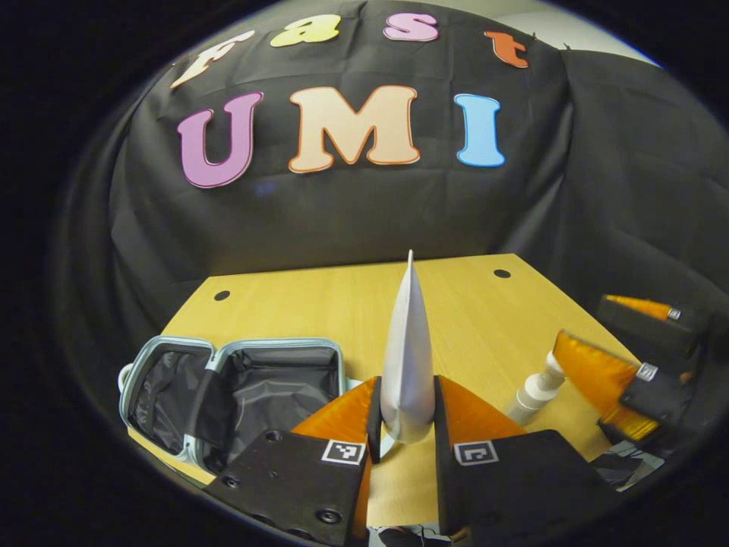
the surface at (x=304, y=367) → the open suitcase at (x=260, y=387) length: 93 millimetres
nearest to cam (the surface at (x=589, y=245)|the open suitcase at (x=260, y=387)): the open suitcase at (x=260, y=387)
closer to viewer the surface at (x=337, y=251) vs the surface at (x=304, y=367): the surface at (x=304, y=367)
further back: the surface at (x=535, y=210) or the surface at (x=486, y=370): the surface at (x=535, y=210)
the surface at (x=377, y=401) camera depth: 105 millimetres
